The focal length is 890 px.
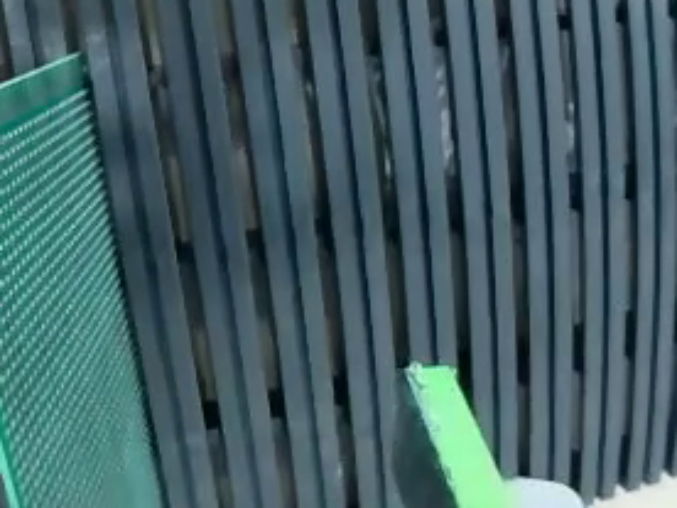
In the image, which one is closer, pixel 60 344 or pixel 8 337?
pixel 8 337

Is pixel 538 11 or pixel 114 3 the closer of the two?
pixel 114 3

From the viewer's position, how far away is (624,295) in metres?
0.23

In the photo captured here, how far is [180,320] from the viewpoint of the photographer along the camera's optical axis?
20.1cm

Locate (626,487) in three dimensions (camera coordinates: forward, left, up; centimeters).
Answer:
(25.2, -8.7, -7.0)

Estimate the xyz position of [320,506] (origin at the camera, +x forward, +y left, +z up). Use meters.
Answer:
(0.228, 0.004, -0.066)

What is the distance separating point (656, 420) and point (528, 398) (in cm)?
4.3

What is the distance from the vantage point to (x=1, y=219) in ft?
0.43

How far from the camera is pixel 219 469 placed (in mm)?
219

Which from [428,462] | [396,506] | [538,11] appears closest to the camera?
[428,462]

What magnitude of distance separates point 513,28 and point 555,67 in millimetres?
14

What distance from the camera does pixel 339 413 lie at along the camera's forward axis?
22.2 cm

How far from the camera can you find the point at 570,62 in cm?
20.9

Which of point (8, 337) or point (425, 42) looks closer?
point (8, 337)

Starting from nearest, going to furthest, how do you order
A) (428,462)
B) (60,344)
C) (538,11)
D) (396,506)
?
(428,462) → (60,344) → (538,11) → (396,506)

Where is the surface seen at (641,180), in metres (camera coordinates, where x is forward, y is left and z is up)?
(0.218, -0.077, 0.017)

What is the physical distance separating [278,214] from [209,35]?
1.69 inches

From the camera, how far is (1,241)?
0.13 m

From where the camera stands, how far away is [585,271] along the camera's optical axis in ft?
0.73

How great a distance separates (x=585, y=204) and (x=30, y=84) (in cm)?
13.5

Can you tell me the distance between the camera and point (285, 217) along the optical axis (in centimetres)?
20.3

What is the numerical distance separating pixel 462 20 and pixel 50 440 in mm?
126
